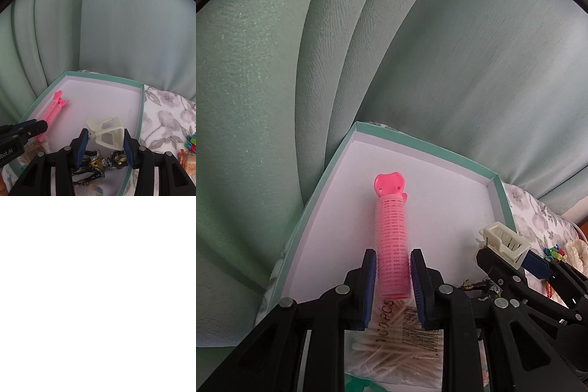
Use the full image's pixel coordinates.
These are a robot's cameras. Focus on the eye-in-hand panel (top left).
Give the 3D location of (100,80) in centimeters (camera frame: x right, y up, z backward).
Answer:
(0.7, 4.5, -24.2)

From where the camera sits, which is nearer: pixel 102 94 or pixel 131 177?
pixel 131 177

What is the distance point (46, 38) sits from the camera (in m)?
0.151

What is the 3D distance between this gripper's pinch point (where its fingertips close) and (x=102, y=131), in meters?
0.020

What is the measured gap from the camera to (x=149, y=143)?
0.128m

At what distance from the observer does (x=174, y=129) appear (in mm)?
134

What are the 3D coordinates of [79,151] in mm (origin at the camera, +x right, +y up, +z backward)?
(-17, -48, -73)

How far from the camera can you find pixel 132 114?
0.173 metres

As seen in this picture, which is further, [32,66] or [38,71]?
[38,71]

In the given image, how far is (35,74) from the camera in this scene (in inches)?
6.93

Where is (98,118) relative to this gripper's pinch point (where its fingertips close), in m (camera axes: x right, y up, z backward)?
(-0.009, 0.008, -0.048)

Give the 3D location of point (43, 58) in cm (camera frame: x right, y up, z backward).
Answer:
(-13.1, 9.6, -18.0)

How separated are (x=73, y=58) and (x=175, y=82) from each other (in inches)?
12.12

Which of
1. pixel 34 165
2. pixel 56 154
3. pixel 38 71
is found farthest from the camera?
pixel 38 71

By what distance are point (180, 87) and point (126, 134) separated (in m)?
0.223

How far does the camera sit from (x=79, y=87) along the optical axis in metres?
0.246

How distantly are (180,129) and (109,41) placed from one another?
256mm

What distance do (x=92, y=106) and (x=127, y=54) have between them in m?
0.149

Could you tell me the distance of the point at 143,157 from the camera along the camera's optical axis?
58mm

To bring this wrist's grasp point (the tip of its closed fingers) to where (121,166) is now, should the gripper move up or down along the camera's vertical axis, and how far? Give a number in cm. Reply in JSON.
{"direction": "down", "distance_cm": 3.4}

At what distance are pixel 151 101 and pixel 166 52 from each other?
4.97 inches

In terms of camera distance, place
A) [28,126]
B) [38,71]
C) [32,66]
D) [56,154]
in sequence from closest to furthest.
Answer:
[56,154], [28,126], [32,66], [38,71]

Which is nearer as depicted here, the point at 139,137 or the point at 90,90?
the point at 139,137

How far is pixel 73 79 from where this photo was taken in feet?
0.892

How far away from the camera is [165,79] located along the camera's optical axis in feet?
0.631

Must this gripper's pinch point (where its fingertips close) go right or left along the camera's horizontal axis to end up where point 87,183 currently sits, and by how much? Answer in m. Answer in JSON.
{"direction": "left", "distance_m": 0.025}
